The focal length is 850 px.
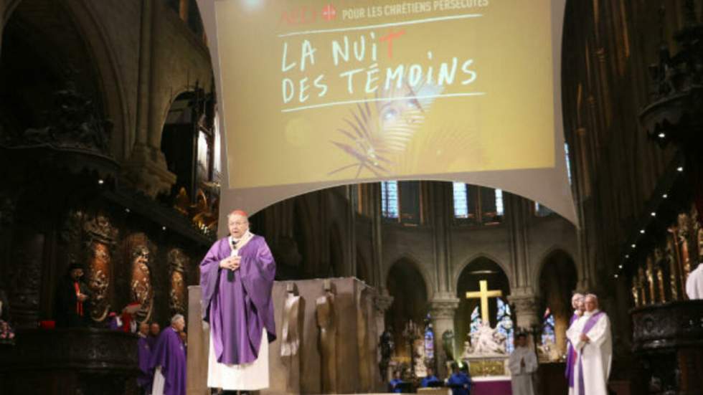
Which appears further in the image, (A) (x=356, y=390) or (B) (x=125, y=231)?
(B) (x=125, y=231)

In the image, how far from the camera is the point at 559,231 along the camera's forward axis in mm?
36000

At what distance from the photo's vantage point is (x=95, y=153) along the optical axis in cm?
1025

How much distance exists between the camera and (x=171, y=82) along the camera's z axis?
17953 millimetres

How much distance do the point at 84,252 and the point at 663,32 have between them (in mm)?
9386

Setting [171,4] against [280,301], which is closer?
[280,301]

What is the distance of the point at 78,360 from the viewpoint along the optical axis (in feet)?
29.3

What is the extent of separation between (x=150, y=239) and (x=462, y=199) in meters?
24.2

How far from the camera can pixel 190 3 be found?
20344 millimetres

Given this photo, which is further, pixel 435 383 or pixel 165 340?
pixel 435 383

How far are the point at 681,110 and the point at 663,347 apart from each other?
222 centimetres

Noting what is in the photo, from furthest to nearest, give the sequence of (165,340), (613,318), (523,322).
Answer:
(523,322)
(613,318)
(165,340)

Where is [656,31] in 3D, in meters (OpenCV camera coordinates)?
(4.77, -2.60, 13.36)

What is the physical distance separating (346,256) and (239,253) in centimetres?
2429

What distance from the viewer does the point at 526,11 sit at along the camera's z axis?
8.88 meters

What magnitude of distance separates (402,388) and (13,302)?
9.67 meters

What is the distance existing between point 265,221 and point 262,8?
1328 cm

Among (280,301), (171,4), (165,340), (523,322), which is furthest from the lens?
(523,322)

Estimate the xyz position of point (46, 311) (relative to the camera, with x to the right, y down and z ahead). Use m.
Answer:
(-4.39, 1.64, 12.28)

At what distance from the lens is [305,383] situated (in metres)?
8.01

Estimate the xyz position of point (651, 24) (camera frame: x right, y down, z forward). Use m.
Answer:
(4.86, -2.80, 13.79)

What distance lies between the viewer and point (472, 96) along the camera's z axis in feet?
29.1

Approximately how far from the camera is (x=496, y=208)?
3803 centimetres
